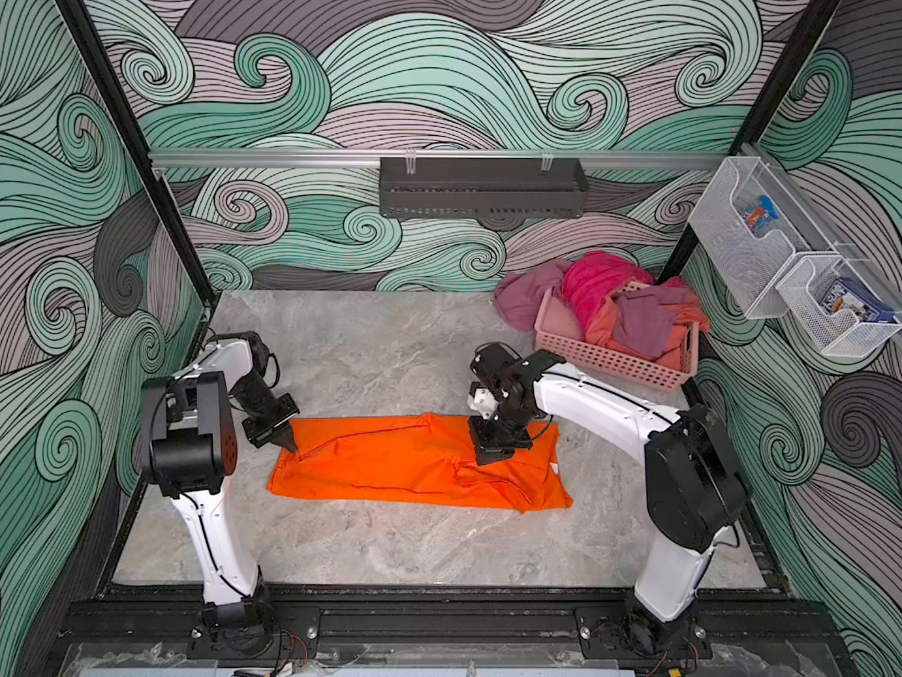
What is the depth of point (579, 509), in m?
0.88
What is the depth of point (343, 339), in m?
1.15
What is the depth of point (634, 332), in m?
1.09
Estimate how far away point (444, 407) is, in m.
1.02
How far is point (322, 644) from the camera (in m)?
0.75
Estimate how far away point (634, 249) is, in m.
1.18
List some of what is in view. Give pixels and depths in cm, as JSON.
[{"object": "magenta pink t-shirt", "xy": [589, 279], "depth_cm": 110.6}, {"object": "coral salmon t-shirt", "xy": [600, 330], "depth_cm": 108.9}, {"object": "black base mounting rail", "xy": [293, 629], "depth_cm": 75.6}]
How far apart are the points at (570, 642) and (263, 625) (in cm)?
47.3
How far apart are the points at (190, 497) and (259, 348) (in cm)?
29.7
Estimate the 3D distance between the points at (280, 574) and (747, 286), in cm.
95.2
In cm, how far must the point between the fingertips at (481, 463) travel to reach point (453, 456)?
7.3
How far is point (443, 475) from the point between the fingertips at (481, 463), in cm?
8.7
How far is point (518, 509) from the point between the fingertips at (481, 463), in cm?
10.5
